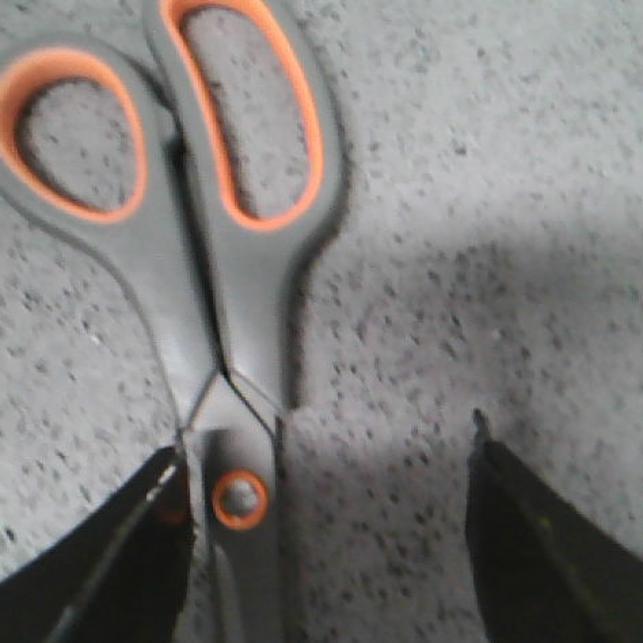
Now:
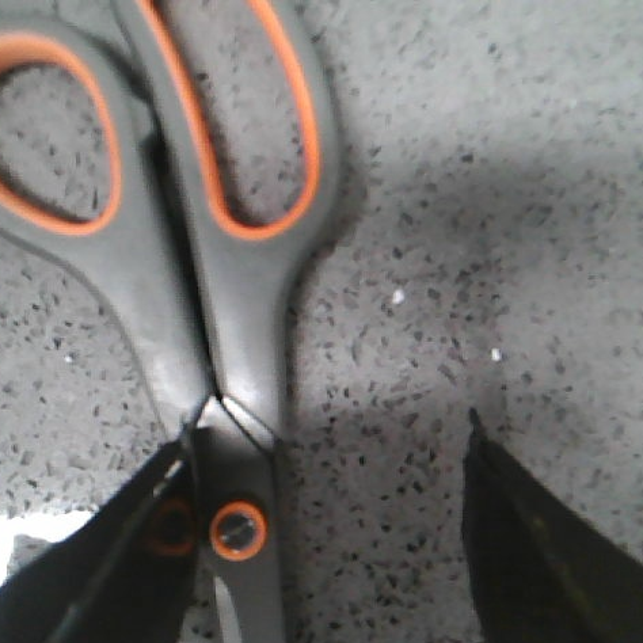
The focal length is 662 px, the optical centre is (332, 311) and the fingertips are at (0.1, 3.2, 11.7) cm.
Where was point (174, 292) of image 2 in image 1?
[188, 277]
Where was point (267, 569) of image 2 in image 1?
[268, 536]
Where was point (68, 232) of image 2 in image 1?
[96, 220]
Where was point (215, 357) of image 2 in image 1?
[223, 336]
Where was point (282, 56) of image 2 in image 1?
[288, 63]
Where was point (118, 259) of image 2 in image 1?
[140, 245]
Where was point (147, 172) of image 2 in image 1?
[168, 170]
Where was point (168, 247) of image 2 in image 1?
[184, 237]
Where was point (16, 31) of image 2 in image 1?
[56, 46]
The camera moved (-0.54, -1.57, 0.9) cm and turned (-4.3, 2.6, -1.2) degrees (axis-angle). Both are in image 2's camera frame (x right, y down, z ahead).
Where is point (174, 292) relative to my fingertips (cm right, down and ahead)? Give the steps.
In image 1: (188, 277)
Lens distortion: small
Without the rotation = (188, 277) rotated by (4.3, -2.6, 1.2) degrees = (156, 223)
Parallax in y = 223 - 292 = -69 px
Pixels from centre = 223 - 311 = -88 px
Depth = (focal length * move down - pixels from centre * move ahead) / parallax = (662 * (-1.57) - (-88) * 0.9) / (-69) = (-1039.34 - (-79.2)) / (-69) = -960.14 / (-69) = 13.9 cm
Right of the camera = (x - centre x) * depth / focal length = (174 - 332) * 13.9 / 662 = -3.3 cm
Down from the camera = (y - centre y) * depth / focal length = (292 - 311) * 13.9 / 662 = -0.4 cm
Offset = (right, down, depth) - fingertips = (-3.3, -0.4, 13.9) - (0.1, 3.2, 11.7) = (-3.4, -3.6, 2.2) cm
Would the fingertips close on that exact spot? no
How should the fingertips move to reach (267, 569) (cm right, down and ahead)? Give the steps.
In image 1: (268, 536)
Lens distortion: small
Without the rotation = (268, 536) rotated by (4.3, -2.6, 1.2) degrees = (235, 481)
Parallax in y = 481 - 569 = -88 px
Pixels from centre = 481 - 311 = 170 px
Depth = (focal length * move down - pixels from centre * move ahead) / parallax = (662 * (-1.57) - 170 * 0.9) / (-88) = (-1039.34 - 153) / (-88) = -1192.34 / (-88) = 13.5 cm
Right of the camera = (x - centre x) * depth / focal length = (267 - 332) * 13.5 / 662 = -1.3 cm
Down from the camera = (y - centre y) * depth / focal length = (569 - 311) * 13.5 / 662 = 5.3 cm
Offset = (right, down, depth) - fingertips = (-1.3, 5.3, 13.5) - (0.1, 3.2, 11.7) = (-1.4, 2.1, 1.8) cm
Would the fingertips close on that exact spot? no
